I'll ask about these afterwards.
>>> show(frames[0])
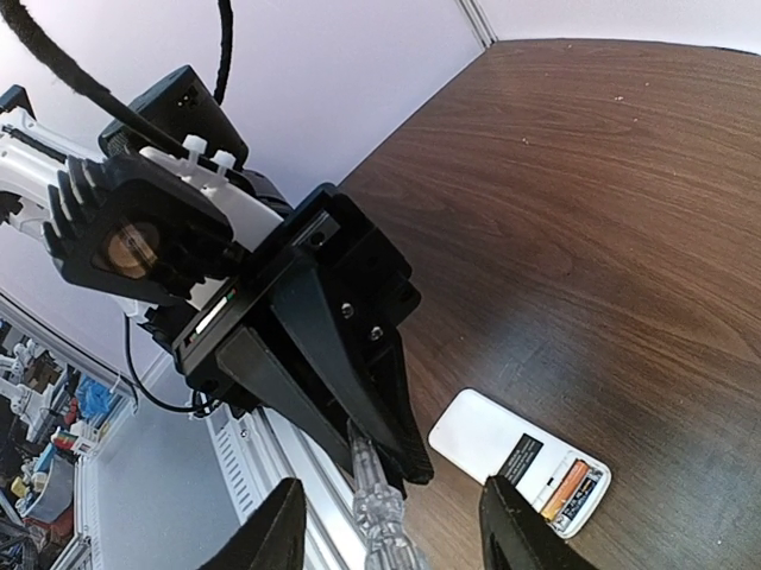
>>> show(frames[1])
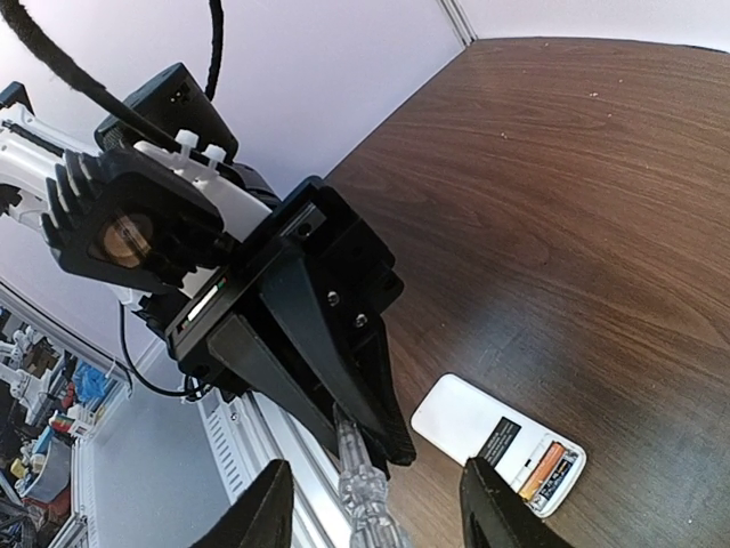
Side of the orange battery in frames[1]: right.
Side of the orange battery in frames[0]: right.
